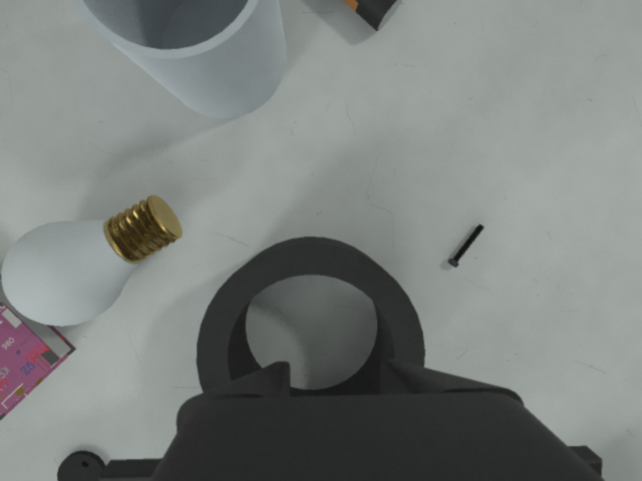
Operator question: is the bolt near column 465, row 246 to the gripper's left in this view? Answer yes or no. No.
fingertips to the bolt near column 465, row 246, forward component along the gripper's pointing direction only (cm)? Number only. 7.2
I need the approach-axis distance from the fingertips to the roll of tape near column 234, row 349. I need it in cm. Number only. 4.5
